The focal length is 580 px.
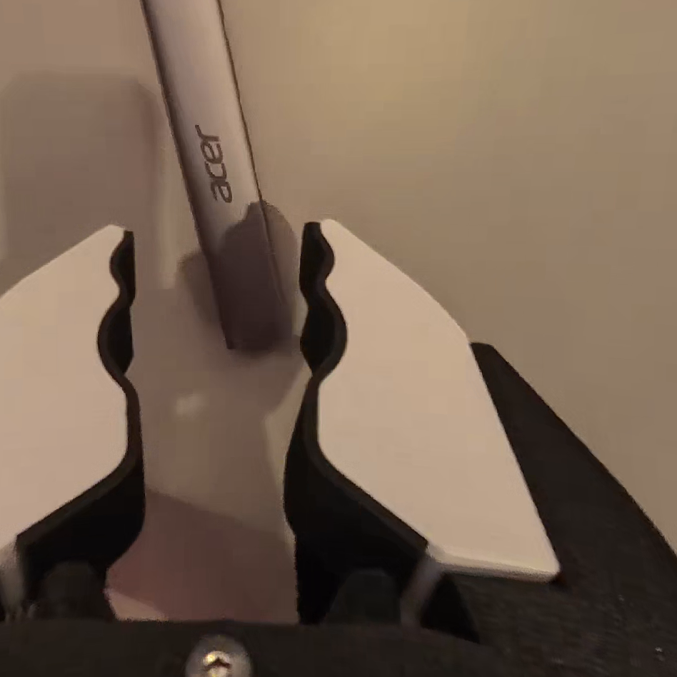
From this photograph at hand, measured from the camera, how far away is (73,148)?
0.159 meters

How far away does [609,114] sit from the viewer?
0.608ft

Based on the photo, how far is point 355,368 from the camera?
9.0cm

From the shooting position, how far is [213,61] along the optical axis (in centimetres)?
15.1

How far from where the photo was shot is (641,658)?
2.58 inches

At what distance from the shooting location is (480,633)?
0.064m

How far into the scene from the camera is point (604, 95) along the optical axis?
7.18 inches
